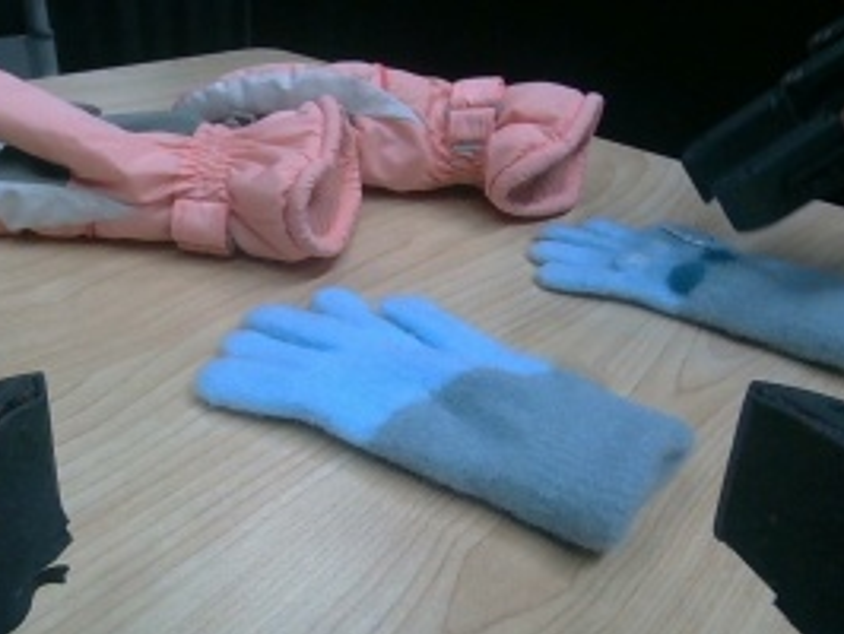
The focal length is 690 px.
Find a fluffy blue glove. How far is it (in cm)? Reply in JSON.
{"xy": [385, 372], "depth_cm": 20.1}
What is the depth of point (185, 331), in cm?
23.5
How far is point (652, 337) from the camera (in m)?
0.249
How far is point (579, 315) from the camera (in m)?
0.259
